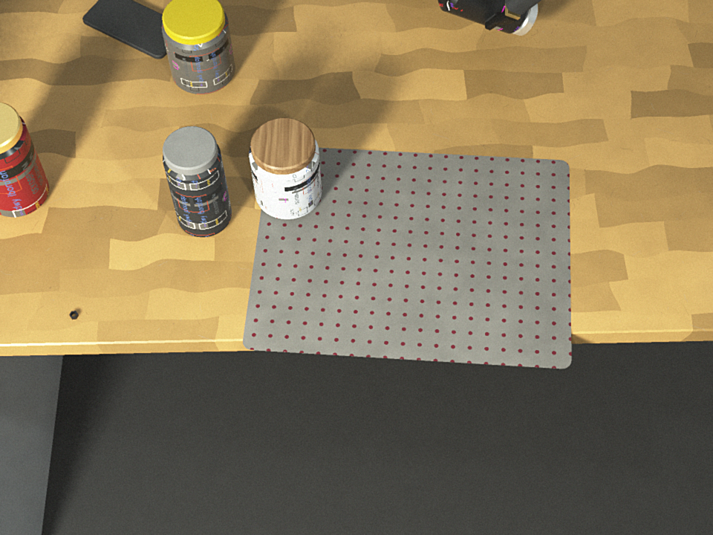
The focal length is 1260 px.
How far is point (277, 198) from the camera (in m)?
1.59
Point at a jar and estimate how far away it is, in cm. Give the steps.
Pixel: (285, 168)
Edge pixels: (280, 118), (290, 218)
Apparent size = √((290 - 280)² + (218 - 118)²) = 100 px
Actual size ≈ 13.1 cm
Depth = focal length × actual size / apparent size = 1260 × 13.1 / 100 = 165.1 cm
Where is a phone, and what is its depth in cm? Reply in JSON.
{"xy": [129, 24], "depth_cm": 180.4}
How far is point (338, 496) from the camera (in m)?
2.40
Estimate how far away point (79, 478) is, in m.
2.43
